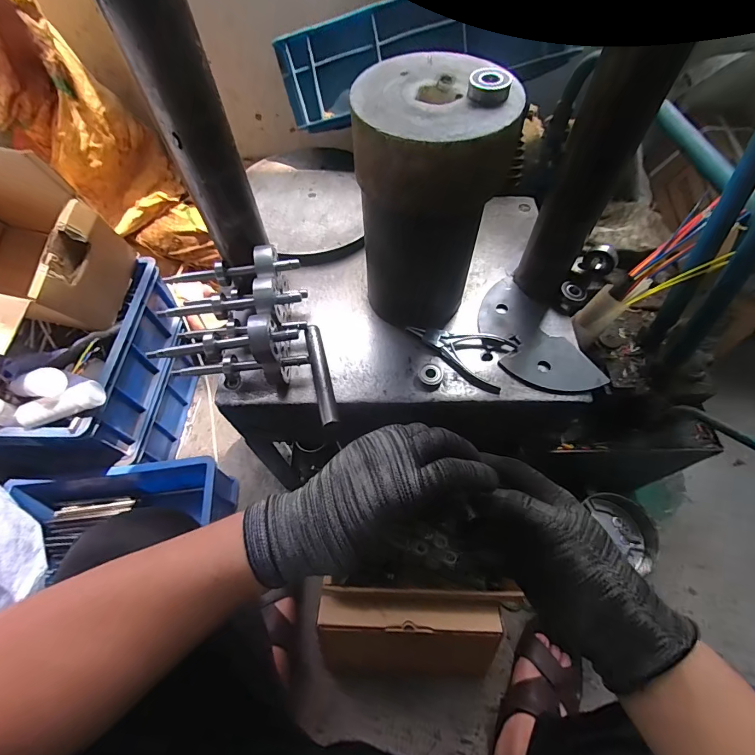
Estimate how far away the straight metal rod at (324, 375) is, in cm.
47.7
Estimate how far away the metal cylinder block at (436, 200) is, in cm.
43.8
